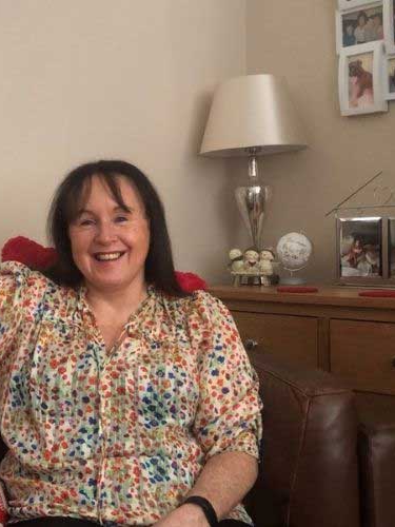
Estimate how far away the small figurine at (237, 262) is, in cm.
253.3
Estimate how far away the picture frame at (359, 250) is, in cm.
235.5
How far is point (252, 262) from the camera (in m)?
2.49
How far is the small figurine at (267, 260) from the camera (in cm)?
249.0
